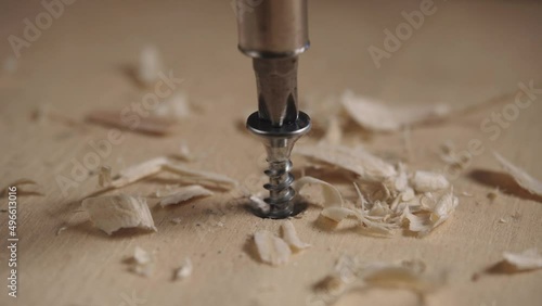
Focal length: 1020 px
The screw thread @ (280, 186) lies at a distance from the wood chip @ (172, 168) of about 0.02 m.
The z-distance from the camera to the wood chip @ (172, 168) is 0.13 m.
